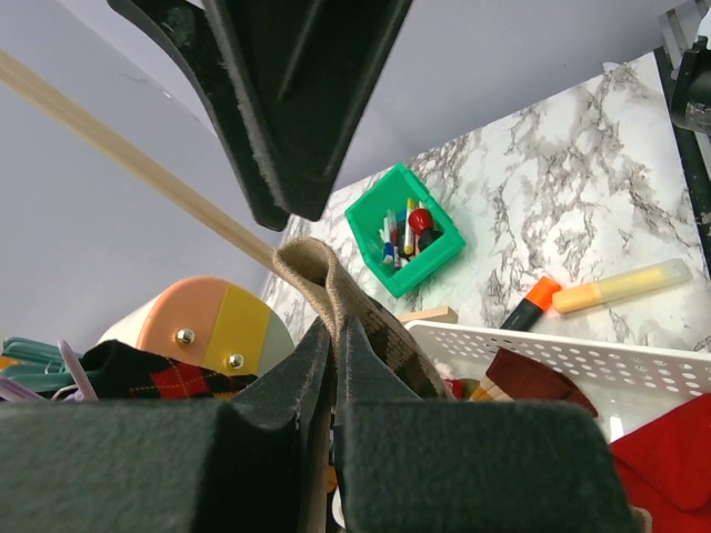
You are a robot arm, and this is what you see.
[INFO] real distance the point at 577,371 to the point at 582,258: 5.7in
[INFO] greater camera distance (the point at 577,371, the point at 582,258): the point at 582,258
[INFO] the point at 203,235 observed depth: 32.8in
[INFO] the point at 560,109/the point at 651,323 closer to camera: the point at 651,323
